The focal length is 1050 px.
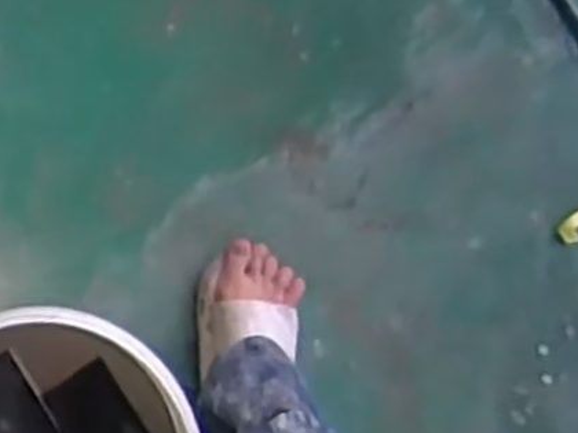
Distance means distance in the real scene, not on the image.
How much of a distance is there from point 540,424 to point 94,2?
29.04 inches

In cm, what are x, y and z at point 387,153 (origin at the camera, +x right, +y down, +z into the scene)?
(11.7, -7.9, 133.2)

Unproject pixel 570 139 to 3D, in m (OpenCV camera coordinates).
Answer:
(0.326, -0.094, 1.320)

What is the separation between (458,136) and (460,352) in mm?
259

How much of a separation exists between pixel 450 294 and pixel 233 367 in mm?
325

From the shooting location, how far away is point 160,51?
128.9 cm

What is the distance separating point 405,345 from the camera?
132.5 centimetres

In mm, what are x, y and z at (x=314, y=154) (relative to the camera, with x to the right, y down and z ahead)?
(29, -78, 1325)

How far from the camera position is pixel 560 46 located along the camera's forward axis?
4.397ft

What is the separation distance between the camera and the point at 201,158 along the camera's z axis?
129.5cm

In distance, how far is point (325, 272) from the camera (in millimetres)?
1302

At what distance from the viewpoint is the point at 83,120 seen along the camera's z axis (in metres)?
1.287

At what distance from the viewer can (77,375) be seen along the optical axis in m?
1.036

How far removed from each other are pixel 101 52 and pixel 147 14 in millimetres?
76

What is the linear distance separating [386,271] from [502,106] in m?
0.247

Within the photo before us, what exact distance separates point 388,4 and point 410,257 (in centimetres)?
31.8

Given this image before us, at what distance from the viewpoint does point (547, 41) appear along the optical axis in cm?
134.3

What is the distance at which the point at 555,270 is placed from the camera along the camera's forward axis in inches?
52.28
